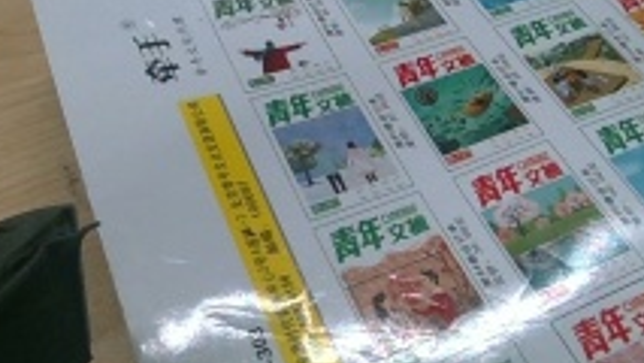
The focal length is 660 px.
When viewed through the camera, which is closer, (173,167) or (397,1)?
(173,167)

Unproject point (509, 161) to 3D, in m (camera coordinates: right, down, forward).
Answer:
(0.042, -0.004, 0.148)

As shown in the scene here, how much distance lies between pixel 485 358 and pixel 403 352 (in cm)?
1.5

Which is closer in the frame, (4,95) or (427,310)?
(427,310)

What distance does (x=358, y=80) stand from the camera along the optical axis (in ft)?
0.520

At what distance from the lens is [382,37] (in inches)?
6.56

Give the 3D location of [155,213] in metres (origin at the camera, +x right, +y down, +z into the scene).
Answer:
(-0.034, 0.007, 0.133)

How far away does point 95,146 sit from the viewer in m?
0.139

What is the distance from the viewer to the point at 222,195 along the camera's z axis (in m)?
0.138

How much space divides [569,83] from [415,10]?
4.3cm

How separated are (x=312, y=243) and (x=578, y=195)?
0.059 m

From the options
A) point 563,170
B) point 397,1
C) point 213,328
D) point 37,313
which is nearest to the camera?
point 37,313

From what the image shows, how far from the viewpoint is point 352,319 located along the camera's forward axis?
4.93 inches

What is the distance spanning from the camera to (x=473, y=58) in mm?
164

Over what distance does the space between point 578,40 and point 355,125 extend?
64 mm

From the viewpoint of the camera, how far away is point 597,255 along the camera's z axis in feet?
0.443

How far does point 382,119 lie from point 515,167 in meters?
0.032

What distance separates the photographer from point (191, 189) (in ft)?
0.451

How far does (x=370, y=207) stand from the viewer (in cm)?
13.9

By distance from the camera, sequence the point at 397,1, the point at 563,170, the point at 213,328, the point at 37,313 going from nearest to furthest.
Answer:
1. the point at 37,313
2. the point at 213,328
3. the point at 563,170
4. the point at 397,1

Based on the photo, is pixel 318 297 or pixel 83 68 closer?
pixel 318 297

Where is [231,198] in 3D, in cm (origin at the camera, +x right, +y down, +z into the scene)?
(-1.9, 0.4, 13.8)
